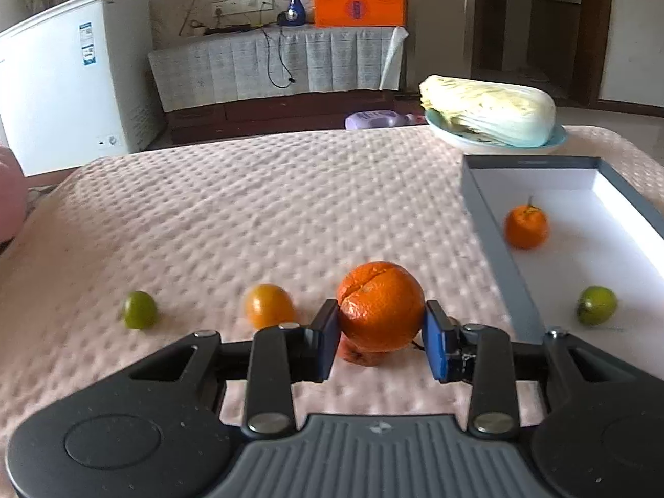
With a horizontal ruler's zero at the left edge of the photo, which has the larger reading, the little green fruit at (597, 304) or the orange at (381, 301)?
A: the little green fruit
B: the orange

A

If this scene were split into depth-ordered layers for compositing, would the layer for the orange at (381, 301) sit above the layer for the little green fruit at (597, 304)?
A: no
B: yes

B

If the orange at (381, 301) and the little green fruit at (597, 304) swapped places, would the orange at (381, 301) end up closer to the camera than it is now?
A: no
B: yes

A

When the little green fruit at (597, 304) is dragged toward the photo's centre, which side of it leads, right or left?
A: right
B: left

B

